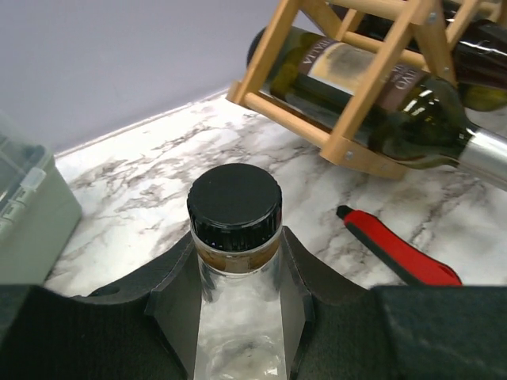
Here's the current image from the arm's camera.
If the image is revealed gradually from the bottom up, which of the black cap at (234, 199) or the wine bottle at (417, 126) appears last? Answer: The wine bottle.
If you index the photo as a matrix with rows counted from the top, does the wine bottle at (417, 126) sit in an earlier row than the black cap at (234, 199)? Answer: Yes.
Does the black cap at (234, 199) fail to be nearer the lens than the wine bottle at (417, 126)? Answer: No.
If something were placed exactly halfway between the wine bottle at (417, 126) and the black cap at (234, 199), would it appear to the right of the wine bottle at (417, 126)? Answer: No.
To approach the black cap at (234, 199) from the side facing the wine bottle at (417, 126), do I come in from the left or right, in the camera view? Answer: Right.
